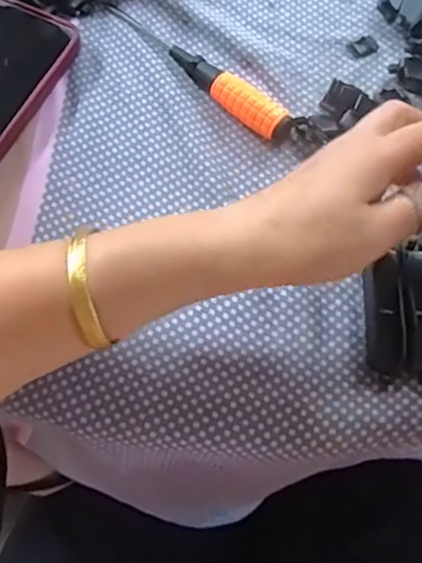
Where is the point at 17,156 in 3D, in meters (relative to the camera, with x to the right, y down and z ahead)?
(-0.118, -0.077, 0.381)

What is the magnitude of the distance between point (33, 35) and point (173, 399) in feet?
0.807

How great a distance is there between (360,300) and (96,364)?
0.147m

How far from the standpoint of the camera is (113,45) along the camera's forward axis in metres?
0.409

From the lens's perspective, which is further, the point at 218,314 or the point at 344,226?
the point at 218,314

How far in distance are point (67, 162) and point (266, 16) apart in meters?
0.173

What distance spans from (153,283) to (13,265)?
0.211 feet

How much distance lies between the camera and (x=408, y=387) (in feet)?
1.121

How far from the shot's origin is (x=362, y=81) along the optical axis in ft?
1.310

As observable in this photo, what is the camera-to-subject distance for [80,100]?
15.64 inches

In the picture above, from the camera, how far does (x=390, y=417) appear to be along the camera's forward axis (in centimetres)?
33.5

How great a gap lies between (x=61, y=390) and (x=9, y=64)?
20.5cm

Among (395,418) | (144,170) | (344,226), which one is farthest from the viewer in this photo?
(144,170)

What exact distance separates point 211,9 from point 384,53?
0.406ft

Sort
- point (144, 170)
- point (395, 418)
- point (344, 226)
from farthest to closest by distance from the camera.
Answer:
point (144, 170) > point (395, 418) > point (344, 226)

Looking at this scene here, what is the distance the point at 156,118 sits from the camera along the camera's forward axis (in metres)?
0.392

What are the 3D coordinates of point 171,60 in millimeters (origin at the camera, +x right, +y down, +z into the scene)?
(-26, -148, 402)

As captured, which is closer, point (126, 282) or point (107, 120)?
point (126, 282)

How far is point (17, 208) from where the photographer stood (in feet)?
1.220

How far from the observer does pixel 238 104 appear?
0.376m

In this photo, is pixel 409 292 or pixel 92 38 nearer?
pixel 409 292

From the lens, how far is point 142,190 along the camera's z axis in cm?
37.9

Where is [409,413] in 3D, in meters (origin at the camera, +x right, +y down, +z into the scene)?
(0.102, 0.066, 0.336)
